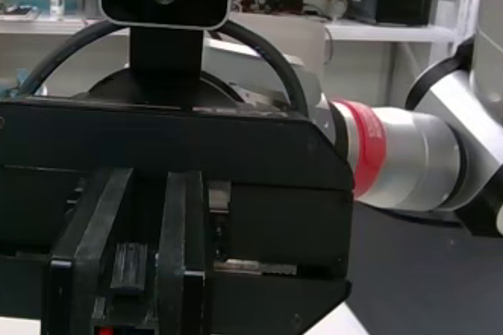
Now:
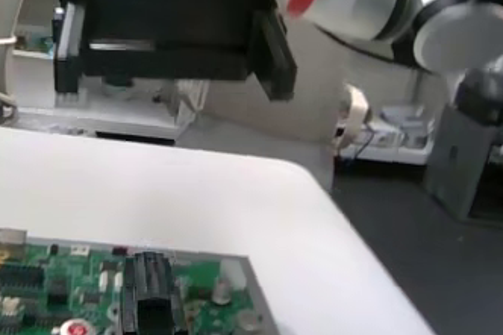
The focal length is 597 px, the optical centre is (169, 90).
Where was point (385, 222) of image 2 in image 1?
[375, 237]
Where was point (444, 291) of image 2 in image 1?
[443, 308]
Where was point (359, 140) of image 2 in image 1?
hidden
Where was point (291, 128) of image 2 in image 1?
hidden
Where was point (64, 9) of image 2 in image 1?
moved
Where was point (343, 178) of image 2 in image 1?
hidden
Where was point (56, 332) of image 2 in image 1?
out of view
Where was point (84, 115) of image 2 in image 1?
hidden
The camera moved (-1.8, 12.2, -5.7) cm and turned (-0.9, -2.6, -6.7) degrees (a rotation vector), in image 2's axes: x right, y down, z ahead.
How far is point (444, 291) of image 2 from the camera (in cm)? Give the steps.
Same point in image 1: (443, 308)
Lens distortion: small
Without the rotation = (443, 308) rotated by (0.9, 2.6, 6.7) degrees = (447, 334)
Disparity in y = 334 - 291 = 43 px
Pixels from centre = 334 - 90 = 244 px
Depth = (focal length * move down - pixels from centre * move ahead) / disparity = (597 * 12.2 - 244 * (-5.7)) / 43 = (7283.4 - (-1390.8)) / 43 = 8674.2 / 43 = 201.7 cm
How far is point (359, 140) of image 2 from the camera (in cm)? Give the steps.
Same point in image 1: hidden, so can't triangulate
Estimated depth ≈ 282.2 cm
